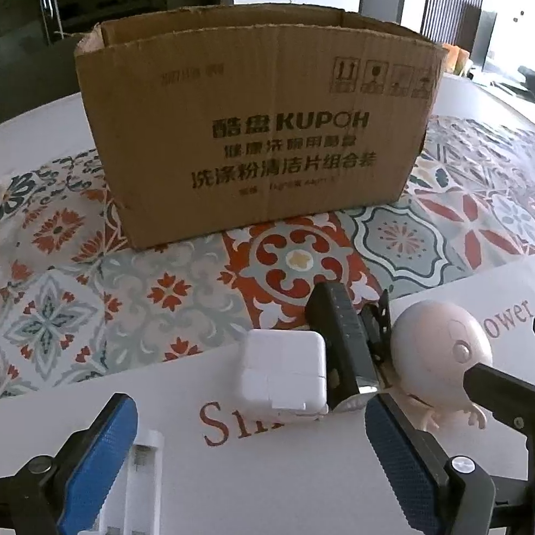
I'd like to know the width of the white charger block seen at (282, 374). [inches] About 1.6 inches, judging by the image.
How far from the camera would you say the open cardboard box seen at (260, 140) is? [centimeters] Looks like 18.2 centimeters.
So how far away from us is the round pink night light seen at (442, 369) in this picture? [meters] That's 0.154 meters.
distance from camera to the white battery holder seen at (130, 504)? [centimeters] 13.9 centimeters.
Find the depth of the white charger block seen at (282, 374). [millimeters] Close to 156 millimeters.
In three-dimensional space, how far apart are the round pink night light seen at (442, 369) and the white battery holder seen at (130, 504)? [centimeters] Around 17.6 centimeters.
